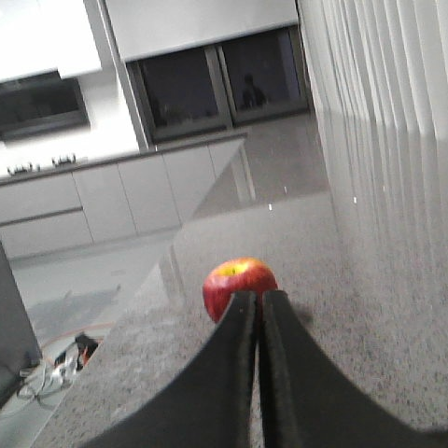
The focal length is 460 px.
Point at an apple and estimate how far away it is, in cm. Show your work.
Location: (246, 273)
Endpoints: (203, 301), (267, 266)
Size in the image = sqrt((267 - 203)^2 + (301 - 266)^2) = 73 px
Physical size ≈ 6.7 cm
Distance from the camera = focal length * physical size / size in the image = 460 * 6.7 / 73 = 42.2 cm
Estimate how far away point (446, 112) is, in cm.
116.1
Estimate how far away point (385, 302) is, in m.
0.440
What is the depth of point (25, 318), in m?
2.323
